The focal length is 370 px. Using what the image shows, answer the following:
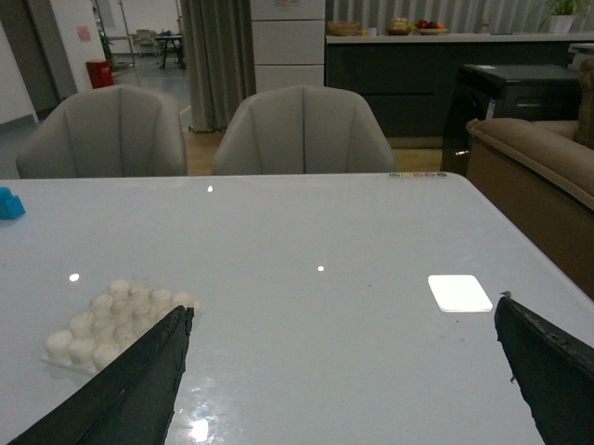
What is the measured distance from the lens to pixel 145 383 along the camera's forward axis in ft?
0.25

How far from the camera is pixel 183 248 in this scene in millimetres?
618

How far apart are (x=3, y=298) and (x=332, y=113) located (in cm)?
81.5

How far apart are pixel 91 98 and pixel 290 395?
3.432 feet

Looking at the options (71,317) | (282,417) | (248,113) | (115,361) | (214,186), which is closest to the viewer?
(115,361)

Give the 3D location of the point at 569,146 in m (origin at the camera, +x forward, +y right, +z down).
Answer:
(1.212, 0.899, -0.266)

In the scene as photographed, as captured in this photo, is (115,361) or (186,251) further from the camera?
(186,251)

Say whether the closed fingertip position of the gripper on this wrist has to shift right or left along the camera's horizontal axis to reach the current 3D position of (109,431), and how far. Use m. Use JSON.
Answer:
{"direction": "left", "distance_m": 0.041}

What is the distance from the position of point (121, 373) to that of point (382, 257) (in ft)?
1.79

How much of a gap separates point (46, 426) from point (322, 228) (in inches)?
24.39

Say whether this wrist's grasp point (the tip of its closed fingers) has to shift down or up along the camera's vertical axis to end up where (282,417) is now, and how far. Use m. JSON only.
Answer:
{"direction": "down", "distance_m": 0.162}

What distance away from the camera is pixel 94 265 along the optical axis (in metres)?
0.58

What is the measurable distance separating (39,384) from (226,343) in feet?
0.65

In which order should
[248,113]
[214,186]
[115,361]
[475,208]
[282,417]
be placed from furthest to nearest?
[248,113]
[214,186]
[475,208]
[282,417]
[115,361]

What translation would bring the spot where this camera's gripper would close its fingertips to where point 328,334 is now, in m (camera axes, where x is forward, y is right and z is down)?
(0.348, 0.029, 0.108)

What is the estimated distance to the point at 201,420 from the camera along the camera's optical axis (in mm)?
350

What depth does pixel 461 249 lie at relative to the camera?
0.61 meters

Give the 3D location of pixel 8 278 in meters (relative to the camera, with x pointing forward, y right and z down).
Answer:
(0.549, -0.434, 0.077)

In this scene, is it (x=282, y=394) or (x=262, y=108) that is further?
(x=262, y=108)

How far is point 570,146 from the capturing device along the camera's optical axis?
1217 mm

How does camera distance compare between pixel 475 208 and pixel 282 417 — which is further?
pixel 475 208

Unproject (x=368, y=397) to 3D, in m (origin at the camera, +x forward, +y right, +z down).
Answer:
(0.374, 0.071, 0.173)

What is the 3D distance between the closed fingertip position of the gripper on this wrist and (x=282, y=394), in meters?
0.31

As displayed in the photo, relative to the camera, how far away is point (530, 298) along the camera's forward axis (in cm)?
50.3

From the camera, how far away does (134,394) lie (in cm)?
7.2

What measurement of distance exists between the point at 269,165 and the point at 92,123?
525 millimetres

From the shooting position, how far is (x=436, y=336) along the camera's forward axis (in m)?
0.44
